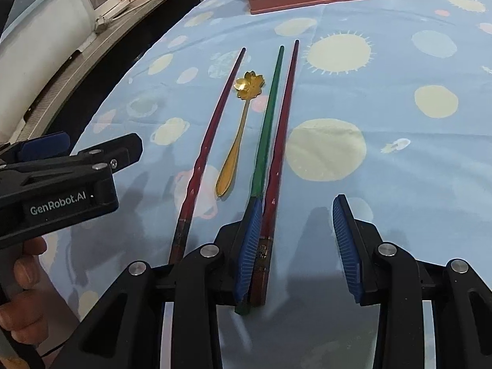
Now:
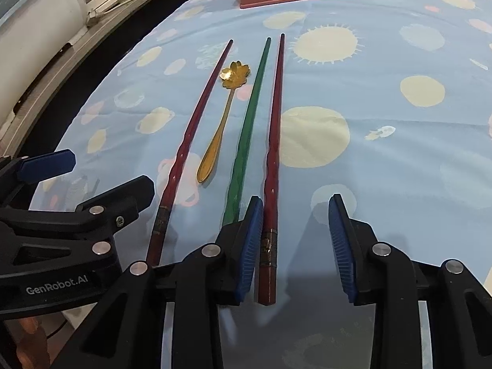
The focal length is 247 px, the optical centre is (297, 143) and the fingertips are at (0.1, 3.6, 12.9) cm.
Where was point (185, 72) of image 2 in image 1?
[197, 81]
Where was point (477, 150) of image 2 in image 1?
[488, 160]
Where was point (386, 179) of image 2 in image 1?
[401, 191]
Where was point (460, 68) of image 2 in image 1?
[471, 76]
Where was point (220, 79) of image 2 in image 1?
[235, 90]
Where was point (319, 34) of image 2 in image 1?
[332, 42]
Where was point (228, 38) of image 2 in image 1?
[240, 46]
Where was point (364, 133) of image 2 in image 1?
[380, 145]
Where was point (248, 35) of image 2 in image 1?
[260, 43]
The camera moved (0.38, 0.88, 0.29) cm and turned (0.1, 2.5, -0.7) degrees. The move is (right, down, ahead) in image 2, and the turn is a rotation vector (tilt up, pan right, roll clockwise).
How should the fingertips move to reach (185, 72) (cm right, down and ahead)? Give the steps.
Match in image 1: (197, 81)
Lens distortion: too large to triangulate
Depth ≈ 24.2 cm
Right of the camera ≈ -12.2 cm
Down from the camera ≈ -7.7 cm
From the fingertips = (right, down, depth) - fingertips = (-12.2, -7.7, 24.2) - (0.1, 3.6, 12.9) = (-12.3, -11.3, 11.3) cm
Between the fingers? no
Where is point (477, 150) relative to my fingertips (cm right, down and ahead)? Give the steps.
Match in image 1: (488, 160)
Lens distortion: too large to triangulate
Depth ≈ 12.7 cm
Right of the camera ≈ 11.6 cm
Down from the camera ≈ 0.4 cm
From the fingertips = (right, down, depth) - fingertips = (11.6, 0.4, 12.7) - (0.1, 3.6, 12.9) = (11.5, -3.2, -0.2) cm
Between the fingers? no
